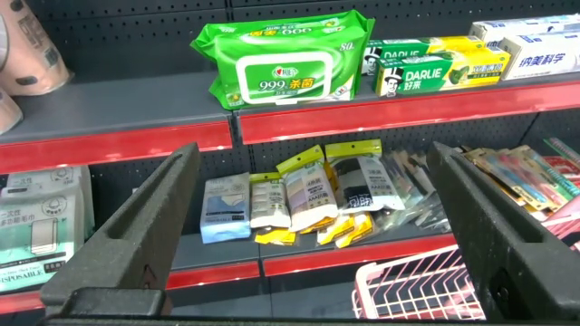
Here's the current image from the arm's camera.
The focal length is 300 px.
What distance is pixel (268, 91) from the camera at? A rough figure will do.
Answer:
Approximately 38cm.
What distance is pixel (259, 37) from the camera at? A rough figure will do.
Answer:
Approximately 35cm.
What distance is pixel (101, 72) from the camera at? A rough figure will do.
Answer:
Approximately 51cm.
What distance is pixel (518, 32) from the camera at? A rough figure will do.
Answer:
Approximately 48cm.
